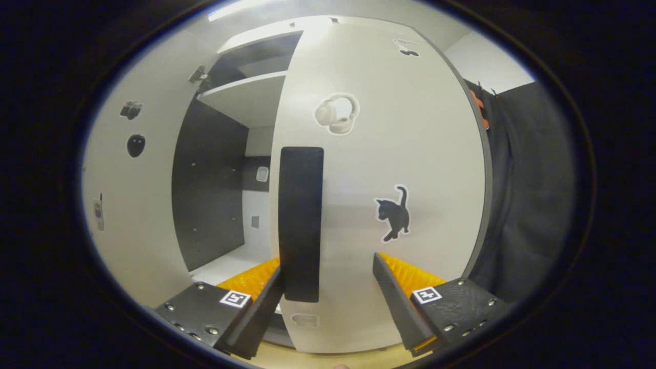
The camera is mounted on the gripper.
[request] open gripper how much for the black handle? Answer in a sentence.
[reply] My estimate is 2.9 cm.
